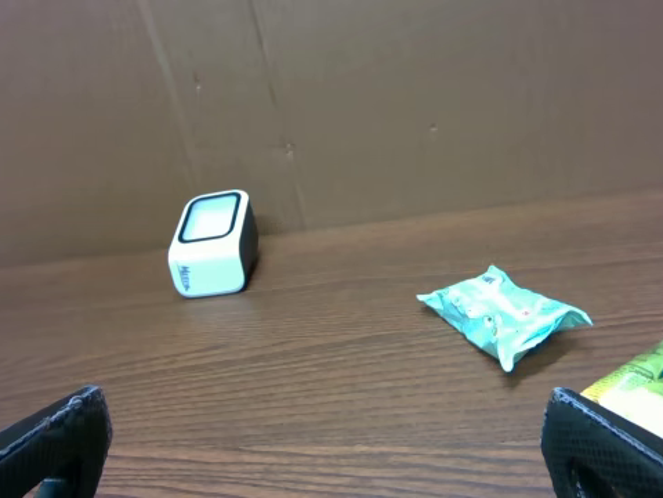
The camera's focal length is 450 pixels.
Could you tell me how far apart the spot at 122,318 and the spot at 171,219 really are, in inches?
8.2 in
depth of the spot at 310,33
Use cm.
53.9 cm
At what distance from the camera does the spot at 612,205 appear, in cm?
54.0 cm
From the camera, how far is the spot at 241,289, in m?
0.527 m
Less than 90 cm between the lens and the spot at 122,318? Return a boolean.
true
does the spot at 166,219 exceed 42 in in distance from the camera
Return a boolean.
false
